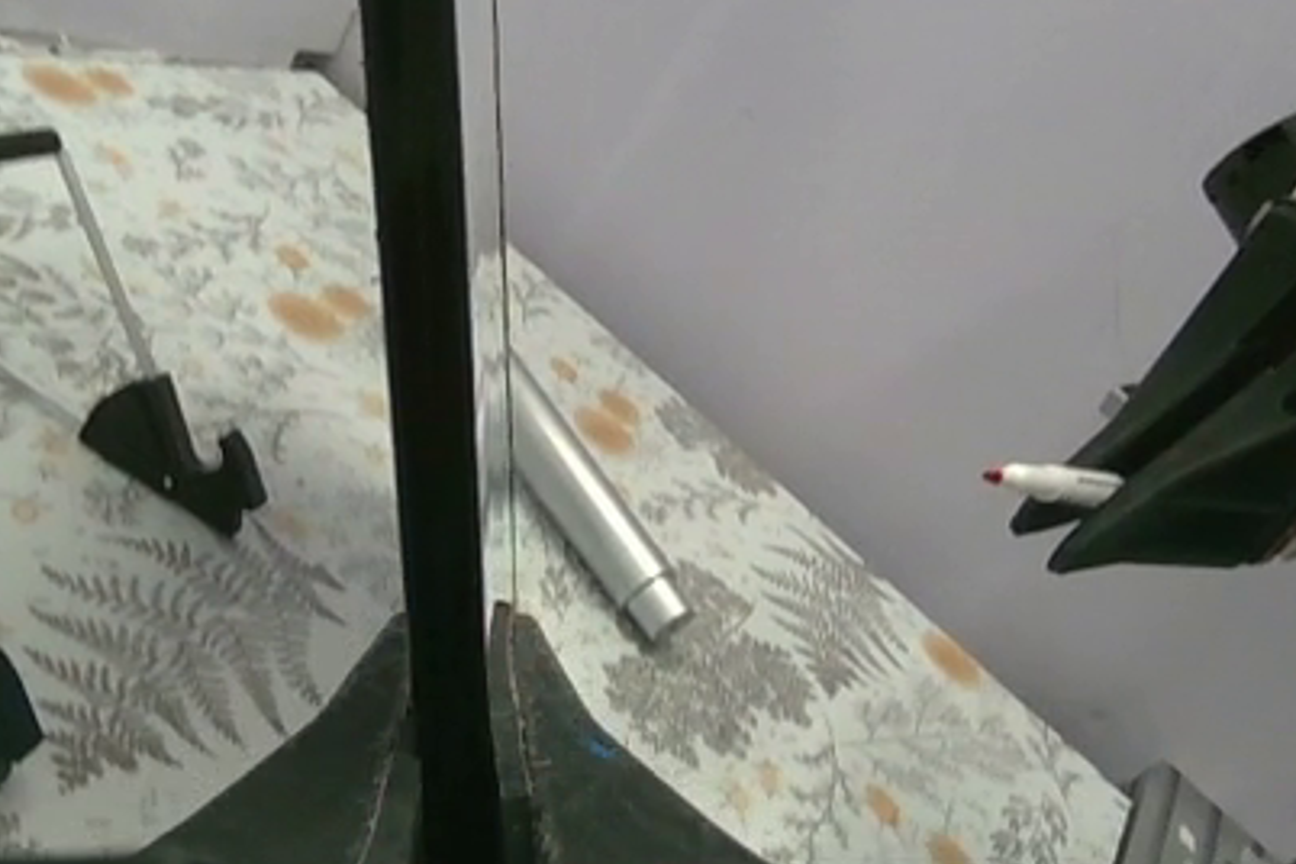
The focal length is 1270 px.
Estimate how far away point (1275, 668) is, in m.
0.71
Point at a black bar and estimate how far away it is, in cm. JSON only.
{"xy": [24, 143], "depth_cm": 42.5}
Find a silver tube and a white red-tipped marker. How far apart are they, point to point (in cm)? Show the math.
Silver tube: at (559, 472), depth ~ 59.9 cm
White red-tipped marker: at (1049, 481), depth ~ 34.9 cm
Difference in the image plane ~ 11.9 cm
Depth difference = 59.9 - 34.9 = 25.0 cm
Distance = sqrt(difference in the image plane**2 + depth difference**2) = sqrt(11.9**2 + 25.0**2) = 27.7 cm
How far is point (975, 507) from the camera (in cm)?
76.9
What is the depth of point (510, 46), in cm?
87.5
